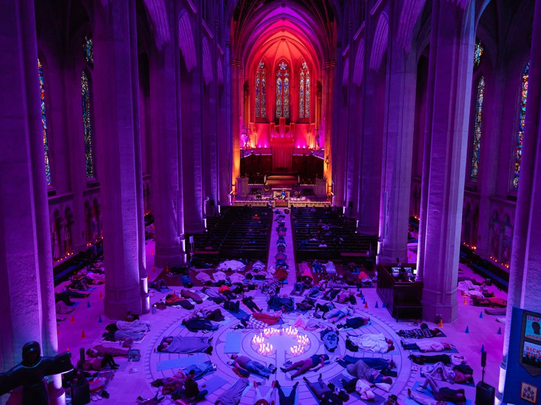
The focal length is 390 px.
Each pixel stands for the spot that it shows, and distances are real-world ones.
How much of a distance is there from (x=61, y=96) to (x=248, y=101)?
35961mm

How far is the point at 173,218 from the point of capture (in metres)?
18.4

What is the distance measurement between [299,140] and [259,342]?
47513 millimetres

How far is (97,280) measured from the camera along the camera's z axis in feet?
55.9

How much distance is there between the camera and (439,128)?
1243 cm

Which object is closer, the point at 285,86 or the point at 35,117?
the point at 35,117

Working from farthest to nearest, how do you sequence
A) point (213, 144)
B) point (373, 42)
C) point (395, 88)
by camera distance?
1. point (213, 144)
2. point (373, 42)
3. point (395, 88)

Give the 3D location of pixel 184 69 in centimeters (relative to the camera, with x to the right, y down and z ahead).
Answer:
(-521, -807, 2395)

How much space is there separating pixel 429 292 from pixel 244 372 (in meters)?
6.80

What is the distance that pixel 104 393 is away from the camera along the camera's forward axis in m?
9.19

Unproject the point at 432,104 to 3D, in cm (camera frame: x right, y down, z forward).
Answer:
(531, -324, 1270)

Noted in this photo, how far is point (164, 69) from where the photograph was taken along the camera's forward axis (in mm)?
17682

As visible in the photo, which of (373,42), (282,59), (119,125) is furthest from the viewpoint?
(282,59)

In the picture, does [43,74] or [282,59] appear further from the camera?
[282,59]

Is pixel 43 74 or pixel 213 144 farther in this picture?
pixel 213 144

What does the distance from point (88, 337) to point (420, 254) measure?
11.2 metres

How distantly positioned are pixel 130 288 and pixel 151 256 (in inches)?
279

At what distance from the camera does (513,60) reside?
17718 millimetres

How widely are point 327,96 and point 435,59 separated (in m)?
32.4

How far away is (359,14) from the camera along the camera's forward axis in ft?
88.0

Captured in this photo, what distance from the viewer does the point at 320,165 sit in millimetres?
51277

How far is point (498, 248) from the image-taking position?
18446 mm

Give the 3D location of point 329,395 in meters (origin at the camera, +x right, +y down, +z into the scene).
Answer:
(1.37, 4.47, 9.01)
